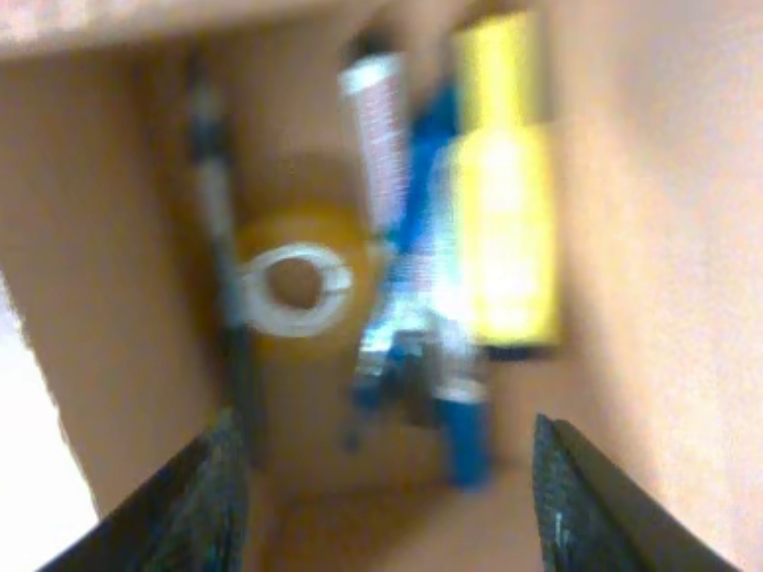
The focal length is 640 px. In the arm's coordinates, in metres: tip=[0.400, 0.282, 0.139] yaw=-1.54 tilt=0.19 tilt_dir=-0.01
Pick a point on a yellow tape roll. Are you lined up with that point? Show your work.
Yellow tape roll: at (314, 235)
Spot straight below the gripper: (393, 226)
Gap right in the image ~ -0.028 m
Gap up in the image ~ -0.003 m
Image right, in the arm's axes = (cos(yaw), sin(yaw)) = (cos(-1.54), sin(-1.54)) = (0.031, -1.000)
Image up, in the arm's axes = (-sin(yaw), cos(yaw)) = (1.000, 0.031)
Move = gap right * image right + gap up * image up = -0.028 * (0.031, -1.000) + (-0.003) * (1.000, 0.031) = (-0.004, 0.028) m
New position = tip + move = (0.400, 0.282) + (-0.004, 0.028) = (0.396, 0.310) m
Distance to move = sqrt((-0.004)**2 + 0.028**2) = 0.028 m
Lined up (within 0.02 m)? 0.028 >= 0.02, so no
